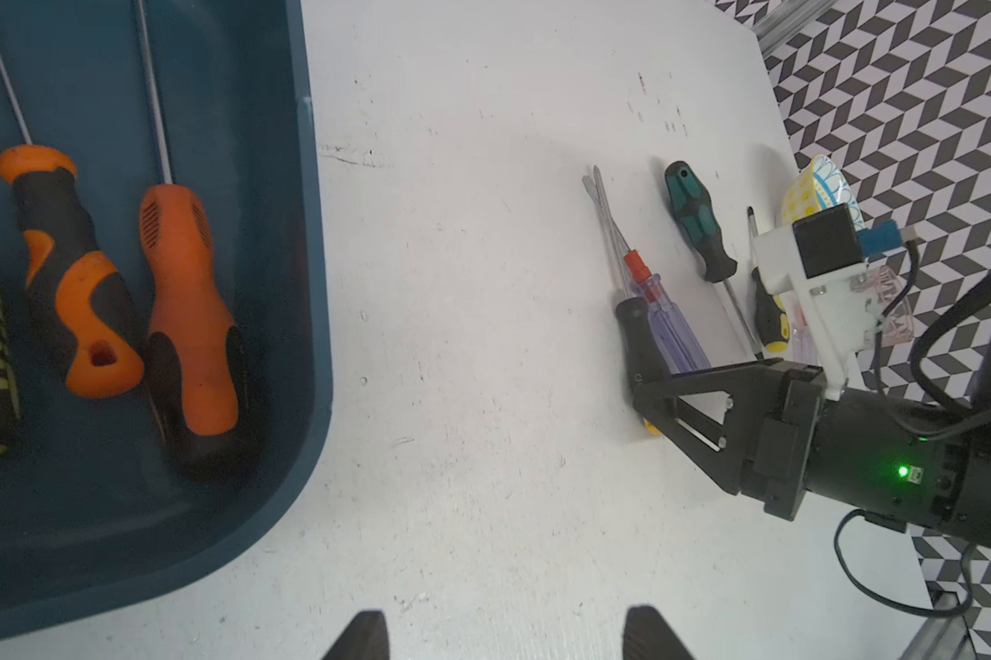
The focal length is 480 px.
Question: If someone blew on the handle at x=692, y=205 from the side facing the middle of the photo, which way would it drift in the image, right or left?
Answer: Right

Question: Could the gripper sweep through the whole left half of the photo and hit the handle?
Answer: No

